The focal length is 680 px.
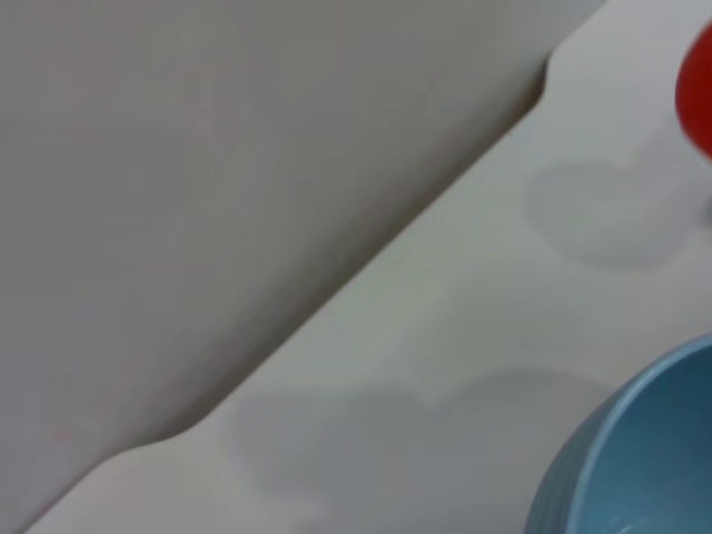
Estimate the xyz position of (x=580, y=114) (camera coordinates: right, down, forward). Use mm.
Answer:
(156, -105, 460)

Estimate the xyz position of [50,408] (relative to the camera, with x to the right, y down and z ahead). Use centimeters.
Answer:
(-14.4, 6.7, 33.0)

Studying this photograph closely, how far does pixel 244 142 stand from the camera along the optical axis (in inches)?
12.54

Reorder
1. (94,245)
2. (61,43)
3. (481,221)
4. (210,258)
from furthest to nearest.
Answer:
1. (481,221)
2. (210,258)
3. (94,245)
4. (61,43)

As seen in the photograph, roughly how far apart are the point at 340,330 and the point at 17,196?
200 millimetres

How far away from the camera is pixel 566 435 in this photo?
348 millimetres

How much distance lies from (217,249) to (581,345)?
20.3 centimetres

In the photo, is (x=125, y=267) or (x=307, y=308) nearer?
(x=125, y=267)

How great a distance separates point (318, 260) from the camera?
16.87 inches

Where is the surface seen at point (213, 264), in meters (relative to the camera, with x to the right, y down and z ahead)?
(-0.071, -0.003, 0.356)

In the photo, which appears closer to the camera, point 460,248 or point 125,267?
point 125,267

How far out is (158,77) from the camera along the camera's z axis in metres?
0.263

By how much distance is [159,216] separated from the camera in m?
0.308

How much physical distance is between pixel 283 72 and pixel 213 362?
0.600ft

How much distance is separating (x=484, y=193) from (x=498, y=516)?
0.201m

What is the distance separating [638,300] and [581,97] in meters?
0.160

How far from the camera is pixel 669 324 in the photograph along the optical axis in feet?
1.223

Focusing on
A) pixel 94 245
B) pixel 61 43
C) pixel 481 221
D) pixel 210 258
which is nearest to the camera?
pixel 61 43

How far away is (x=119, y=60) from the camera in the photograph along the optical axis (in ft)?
0.810

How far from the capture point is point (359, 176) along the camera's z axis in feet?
1.336

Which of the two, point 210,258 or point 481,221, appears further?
point 481,221

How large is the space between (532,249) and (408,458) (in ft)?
0.484

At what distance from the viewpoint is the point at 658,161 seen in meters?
0.431
